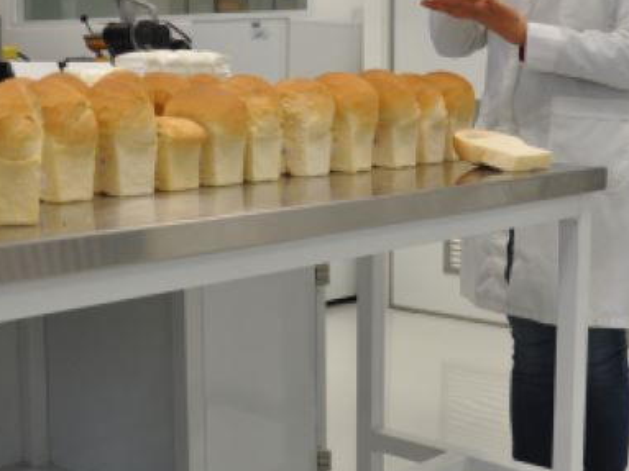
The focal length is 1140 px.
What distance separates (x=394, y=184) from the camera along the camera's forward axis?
1.61 metres

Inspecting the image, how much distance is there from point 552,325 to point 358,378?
41 cm

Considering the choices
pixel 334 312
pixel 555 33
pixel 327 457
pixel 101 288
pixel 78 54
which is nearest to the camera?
pixel 101 288

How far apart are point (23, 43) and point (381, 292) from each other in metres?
5.40

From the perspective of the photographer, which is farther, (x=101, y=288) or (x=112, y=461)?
(x=112, y=461)

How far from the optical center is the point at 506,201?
1688 mm

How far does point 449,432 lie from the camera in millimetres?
3252

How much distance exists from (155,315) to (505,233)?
2.27ft

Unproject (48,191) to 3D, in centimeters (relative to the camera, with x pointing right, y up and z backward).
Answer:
(-32, 5, -140)

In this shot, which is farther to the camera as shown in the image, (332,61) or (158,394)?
(332,61)

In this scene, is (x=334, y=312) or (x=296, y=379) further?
(x=334, y=312)

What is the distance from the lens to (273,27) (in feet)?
14.9

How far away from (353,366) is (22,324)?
5.35 feet

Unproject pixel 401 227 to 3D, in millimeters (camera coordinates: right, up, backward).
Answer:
(118, 12, -1542)

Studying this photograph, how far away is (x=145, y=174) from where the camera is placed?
1467 mm

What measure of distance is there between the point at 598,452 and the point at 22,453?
3.90ft

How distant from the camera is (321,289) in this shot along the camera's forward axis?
7.63 feet

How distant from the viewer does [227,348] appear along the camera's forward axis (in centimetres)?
214

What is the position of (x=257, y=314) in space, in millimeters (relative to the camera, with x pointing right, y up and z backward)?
(-109, -148, -2194)

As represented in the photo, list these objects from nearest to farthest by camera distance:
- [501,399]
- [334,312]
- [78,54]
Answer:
[501,399] < [334,312] < [78,54]

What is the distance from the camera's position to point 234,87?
1654mm

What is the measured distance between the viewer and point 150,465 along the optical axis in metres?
2.22

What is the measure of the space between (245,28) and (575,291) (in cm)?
299
